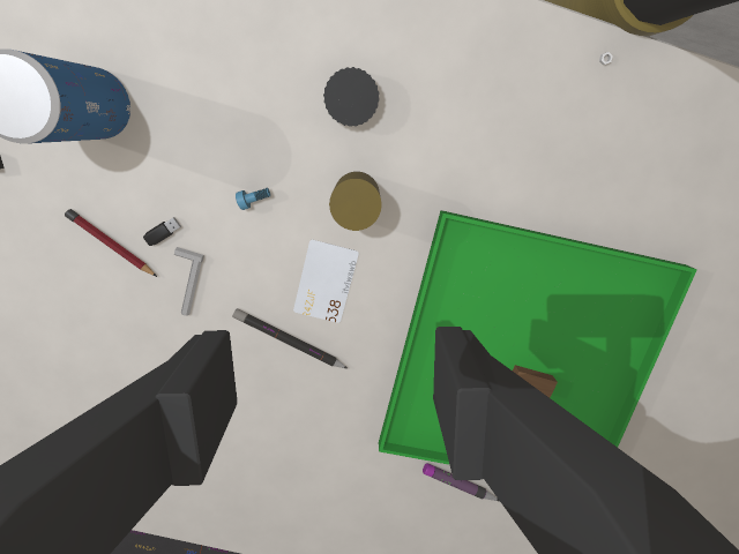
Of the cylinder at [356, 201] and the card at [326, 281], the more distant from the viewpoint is the card.
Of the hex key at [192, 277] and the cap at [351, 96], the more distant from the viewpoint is the hex key.
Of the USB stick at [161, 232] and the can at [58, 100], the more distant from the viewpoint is the USB stick.
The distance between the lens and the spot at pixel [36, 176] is 49.1 cm.
